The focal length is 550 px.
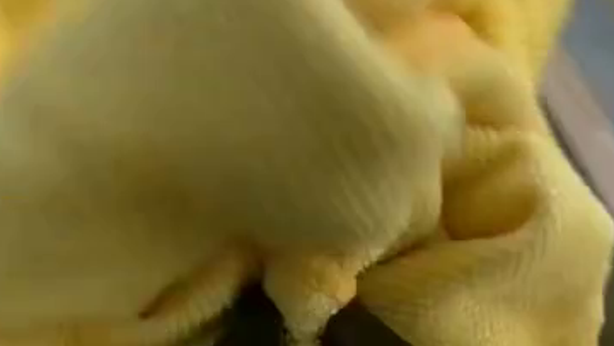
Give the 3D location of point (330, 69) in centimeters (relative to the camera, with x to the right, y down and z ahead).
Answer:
(0.3, -1.4, 7.7)

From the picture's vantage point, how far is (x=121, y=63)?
7.7 cm

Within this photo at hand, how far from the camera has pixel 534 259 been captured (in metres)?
0.096

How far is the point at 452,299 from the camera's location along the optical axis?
3.68 inches

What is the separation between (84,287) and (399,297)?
5.3 cm

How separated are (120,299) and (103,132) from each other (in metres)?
0.028

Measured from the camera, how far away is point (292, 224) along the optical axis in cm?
8.6

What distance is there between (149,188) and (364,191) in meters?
0.033

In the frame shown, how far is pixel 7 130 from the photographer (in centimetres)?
7.9

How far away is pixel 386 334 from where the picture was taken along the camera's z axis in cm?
8.3

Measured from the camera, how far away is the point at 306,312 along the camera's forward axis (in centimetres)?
8.6

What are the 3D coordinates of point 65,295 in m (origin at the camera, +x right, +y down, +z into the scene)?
(-0.040, 0.020, 0.086)

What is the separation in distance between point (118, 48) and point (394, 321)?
61 millimetres

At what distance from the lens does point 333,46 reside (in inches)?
3.03
